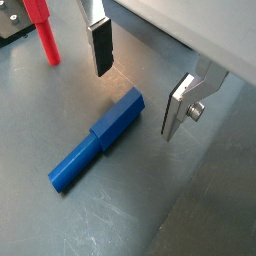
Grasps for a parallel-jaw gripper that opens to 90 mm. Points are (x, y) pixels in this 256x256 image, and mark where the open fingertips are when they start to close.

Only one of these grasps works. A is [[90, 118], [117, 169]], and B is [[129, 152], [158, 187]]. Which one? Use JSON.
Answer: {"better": "A", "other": "misses"}

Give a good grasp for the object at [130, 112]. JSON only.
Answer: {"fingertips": [[90, 124], [117, 161]]}

